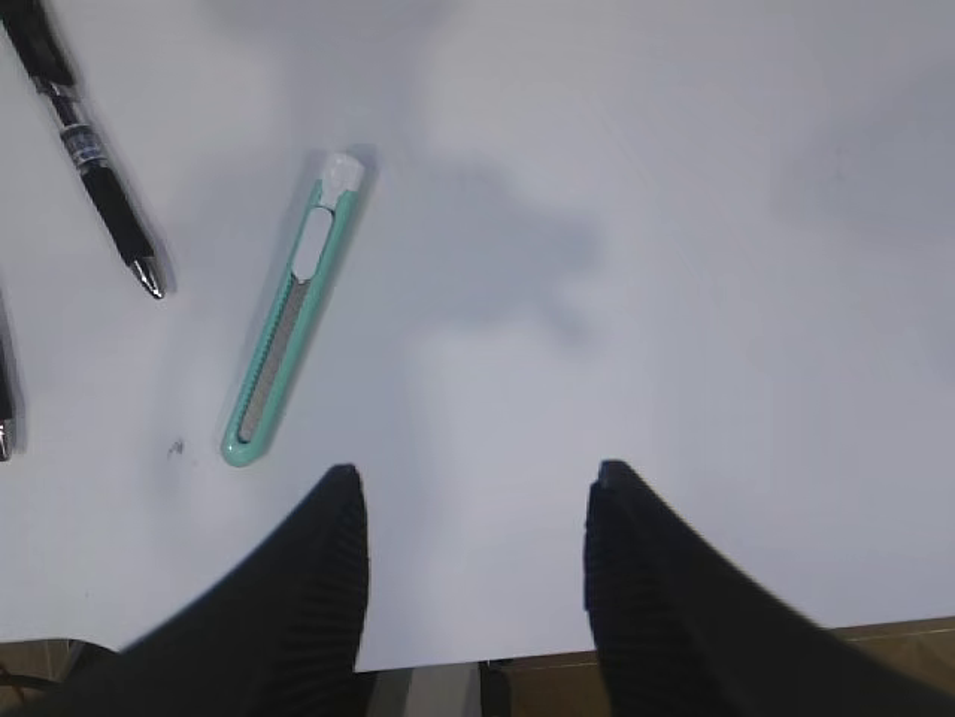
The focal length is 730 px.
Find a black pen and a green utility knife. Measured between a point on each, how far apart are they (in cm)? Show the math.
Black pen: at (32, 51), depth ~ 28.2 cm
Green utility knife: at (323, 227), depth ~ 28.0 cm
Offset across the image ~ 13.0 cm
Depth offset = 28.2 - 28.0 = 0.2 cm
Distance = sqrt(offset across the image**2 + depth offset**2) = sqrt(13.0**2 + 0.2**2) = 13.0 cm
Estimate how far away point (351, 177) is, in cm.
28.1
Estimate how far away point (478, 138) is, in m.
0.289
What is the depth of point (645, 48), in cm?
28.6
